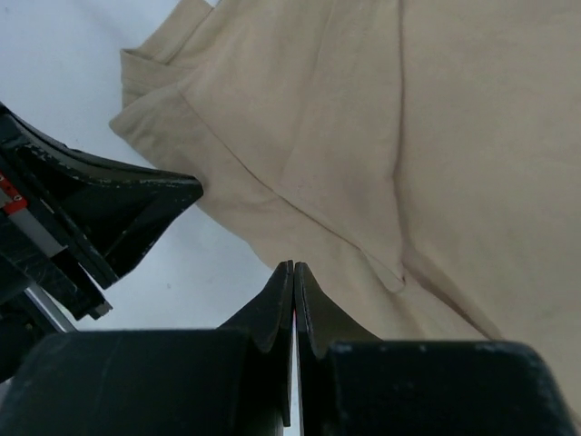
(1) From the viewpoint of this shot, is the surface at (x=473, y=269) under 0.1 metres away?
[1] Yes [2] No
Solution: 2
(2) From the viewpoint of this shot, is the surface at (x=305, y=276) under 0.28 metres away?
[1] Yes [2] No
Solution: 1
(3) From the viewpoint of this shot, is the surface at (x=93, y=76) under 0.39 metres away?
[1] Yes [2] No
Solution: 1
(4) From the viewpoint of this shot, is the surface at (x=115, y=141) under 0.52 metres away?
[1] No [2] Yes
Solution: 2
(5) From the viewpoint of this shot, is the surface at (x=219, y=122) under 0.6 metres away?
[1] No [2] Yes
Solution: 2
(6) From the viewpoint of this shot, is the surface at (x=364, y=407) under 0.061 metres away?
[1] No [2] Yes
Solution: 2
